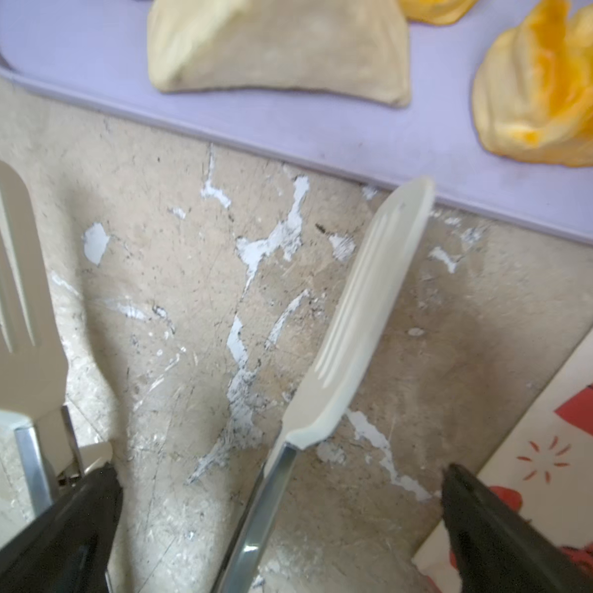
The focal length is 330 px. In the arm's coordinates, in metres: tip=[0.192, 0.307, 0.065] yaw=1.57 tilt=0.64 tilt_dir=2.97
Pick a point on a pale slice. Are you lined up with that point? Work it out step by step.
Pale slice: at (334, 46)
Spot straight below the gripper: (270, 466)
Error right in the image ≈ 0.027 m
Error up in the image ≈ 0.161 m
Image right, in the arm's axes = (cos(yaw), sin(yaw)) = (cos(1.57), sin(1.57)) = (0.001, 1.000)
Image up, in the arm's axes = (-sin(yaw), cos(yaw)) = (-1.000, 0.001)
Move = error right × image right + error up × image up = 0.027 × (0.001, 1.000) + 0.161 × (-1.000, 0.001) = (-0.161, 0.027) m
Target = tip + move = (0.192, 0.307) + (-0.161, 0.027) = (0.031, 0.334) m
Length of the move = √((-0.161)² + 0.027²) = 0.163 m
Lined up (within 0.02 m)? 0.163 ≥ 0.02, so no
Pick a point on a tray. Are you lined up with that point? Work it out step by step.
Tray: at (67, 48)
Spot straight below the gripper: (270, 466)
Error right in the image ≈ -0.098 m
Error up in the image ≈ 0.171 m
Image right, in the arm's axes = (cos(yaw), sin(yaw)) = (cos(1.57), sin(1.57)) = (0.001, 1.000)
Image up, in the arm's axes = (-sin(yaw), cos(yaw)) = (-1.000, 0.001)
Move = error right × image right + error up × image up = -0.098 × (0.001, 1.000) + 0.171 × (-1.000, 0.001) = (-0.171, -0.098) m
Target = tip + move = (0.192, 0.307) + (-0.171, -0.098) = (0.021, 0.209) m
Length of the move = √((-0.171)² + (-0.098)²) = 0.197 m
Lined up (within 0.02 m)? 0.197 ≥ 0.02, so no
